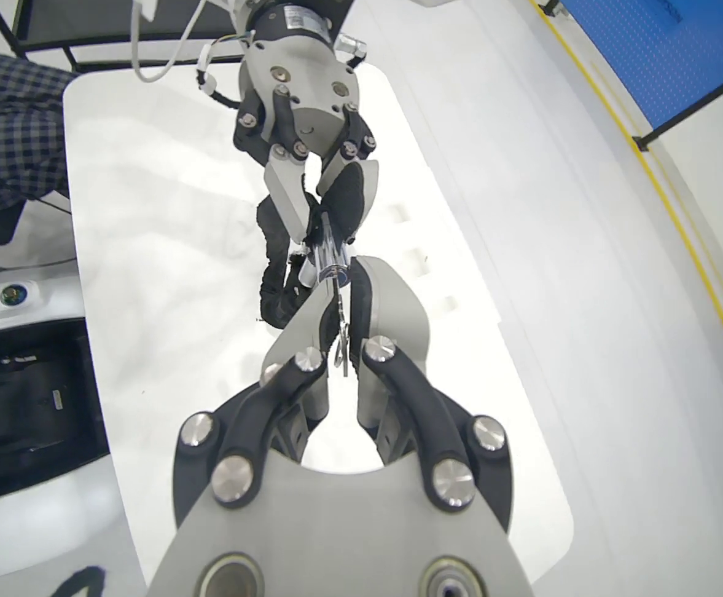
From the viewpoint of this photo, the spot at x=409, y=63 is 1.39 m away.
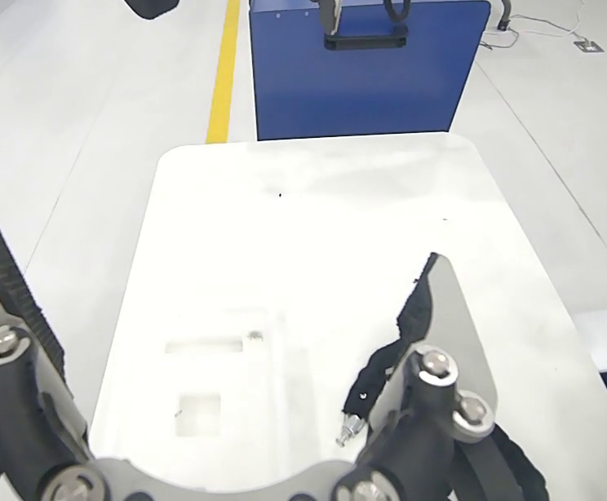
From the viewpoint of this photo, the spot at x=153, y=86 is 2.02 m away.
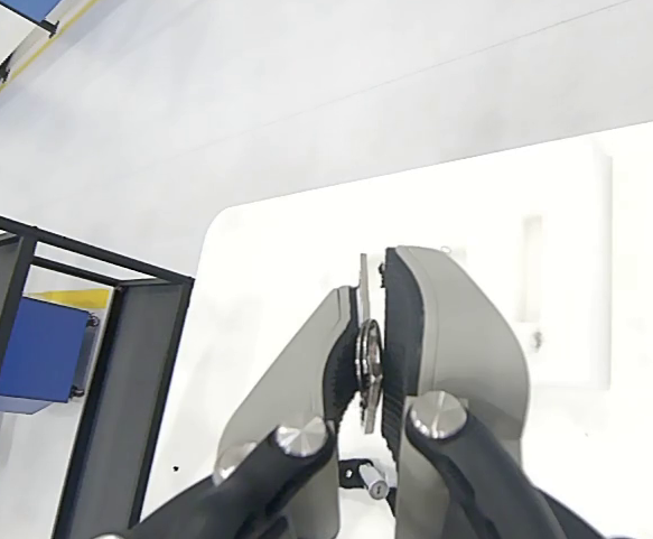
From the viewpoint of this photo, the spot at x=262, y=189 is 1.73 m away.
